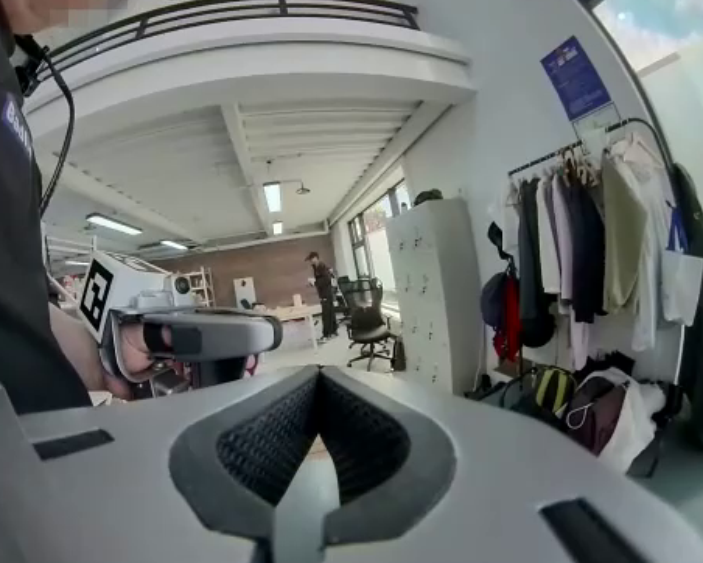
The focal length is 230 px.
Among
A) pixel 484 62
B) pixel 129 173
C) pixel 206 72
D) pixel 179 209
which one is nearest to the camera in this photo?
pixel 206 72

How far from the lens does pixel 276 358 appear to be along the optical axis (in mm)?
3995

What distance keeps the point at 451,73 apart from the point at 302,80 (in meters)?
1.26

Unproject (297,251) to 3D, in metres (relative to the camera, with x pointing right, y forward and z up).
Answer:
(-1.307, 5.591, 0.734)

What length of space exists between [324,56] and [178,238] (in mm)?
4878

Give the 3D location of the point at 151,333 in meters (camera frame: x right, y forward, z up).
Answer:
(-0.144, 0.137, -0.043)

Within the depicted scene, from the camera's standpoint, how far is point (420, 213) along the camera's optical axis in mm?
2051

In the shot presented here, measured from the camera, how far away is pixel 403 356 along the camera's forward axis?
2931 mm

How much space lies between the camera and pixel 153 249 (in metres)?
4.40

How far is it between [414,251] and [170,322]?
2.29 metres

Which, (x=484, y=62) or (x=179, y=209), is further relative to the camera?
(x=179, y=209)

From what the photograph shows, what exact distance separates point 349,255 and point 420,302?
3.16 meters

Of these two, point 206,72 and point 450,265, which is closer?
point 206,72

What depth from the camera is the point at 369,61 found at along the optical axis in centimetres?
123.0

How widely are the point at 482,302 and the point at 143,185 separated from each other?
387.7 cm

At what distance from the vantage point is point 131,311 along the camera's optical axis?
0.437 feet

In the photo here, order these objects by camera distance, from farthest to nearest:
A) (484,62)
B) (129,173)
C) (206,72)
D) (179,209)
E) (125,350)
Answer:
(179,209) > (129,173) > (484,62) > (206,72) > (125,350)

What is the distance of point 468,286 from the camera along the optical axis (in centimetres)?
207.0

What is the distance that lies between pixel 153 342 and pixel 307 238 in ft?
18.56

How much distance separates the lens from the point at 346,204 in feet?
15.12

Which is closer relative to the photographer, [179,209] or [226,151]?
[226,151]

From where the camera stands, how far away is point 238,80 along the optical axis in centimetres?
101.2

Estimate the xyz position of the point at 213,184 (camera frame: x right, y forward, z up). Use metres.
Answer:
(-1.900, 2.749, 1.332)
